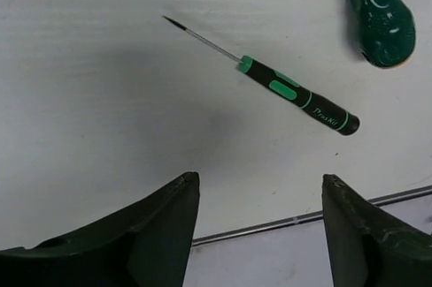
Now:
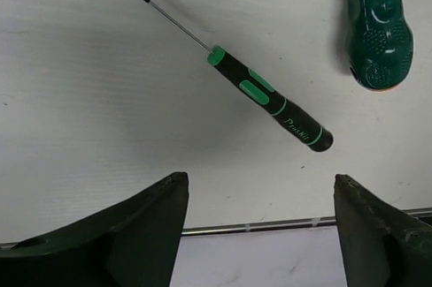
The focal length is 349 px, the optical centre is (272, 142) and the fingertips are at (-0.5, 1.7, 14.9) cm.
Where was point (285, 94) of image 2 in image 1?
[309, 87]
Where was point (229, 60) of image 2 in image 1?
[257, 66]
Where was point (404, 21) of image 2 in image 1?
[401, 2]
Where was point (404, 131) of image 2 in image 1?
[424, 103]
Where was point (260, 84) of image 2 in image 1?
[286, 82]
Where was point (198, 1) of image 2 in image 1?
[225, 21]
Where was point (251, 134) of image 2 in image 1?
[284, 130]
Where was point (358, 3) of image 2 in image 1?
out of view
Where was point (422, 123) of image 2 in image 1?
out of view
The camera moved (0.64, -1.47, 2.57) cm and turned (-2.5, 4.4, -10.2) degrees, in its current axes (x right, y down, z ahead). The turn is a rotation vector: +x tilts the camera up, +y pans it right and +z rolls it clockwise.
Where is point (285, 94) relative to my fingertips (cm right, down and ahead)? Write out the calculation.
In image 1: (309, 87)
Lens distortion: small
Corrected for the turn = (309, 87) rotated by (2.5, -4.4, 10.2) degrees = (293, 77)
Disparity in y = 77 - 94 = -17 px
Pixels from centre = 77 - 142 = -65 px
Depth = (focal length · move down - pixels from centre · move ahead) / disparity = (349 · (-1.47) - (-65) · 2.57) / (-17) = (-513.03 - (-167.05)) / (-17) = -345.98 / (-17) = 20.4 cm
Right of the camera = (x - centre x) · depth / focal length = (285 - 272) · 20.4 / 349 = 0.8 cm
Down from the camera = (y - centre y) · depth / focal length = (94 - 142) · 20.4 / 349 = -2.8 cm
From the fingertips = (right, down, depth) - fingertips = (0.8, -2.8, 20.4) - (-0.5, 1.7, 14.9) = (1.3, -4.5, 5.5) cm
Would the fingertips close on that exact spot? no
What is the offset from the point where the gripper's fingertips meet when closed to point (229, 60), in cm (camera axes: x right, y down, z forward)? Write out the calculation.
In image 1: (257, 66)
Lens distortion: small
Corrected for the turn = (257, 66) rotated by (2.5, -4.4, 10.2) degrees = (245, 46)
Disparity in x = 245 - 229 = 16 px
Pixels from centre = 245 - 272 = -27 px
Depth = (focal length · move right - pixels from centre · move ahead) / disparity = (349 · 0.64 - (-27) · 2.57) / 16 = (223.36 - (-69.39)) / 16 = 292.75 / 16 = 18.3 cm
Right of the camera = (x - centre x) · depth / focal length = (229 - 272) · 18.3 / 349 = -2.3 cm
Down from the camera = (y - centre y) · depth / focal length = (60 - 142) · 18.3 / 349 = -4.3 cm
From the fingertips = (right, down, depth) - fingertips = (-2.3, -4.3, 18.3) - (-0.5, 1.7, 14.9) = (-1.8, -6.0, 3.4) cm
Would the fingertips close on that exact spot? no
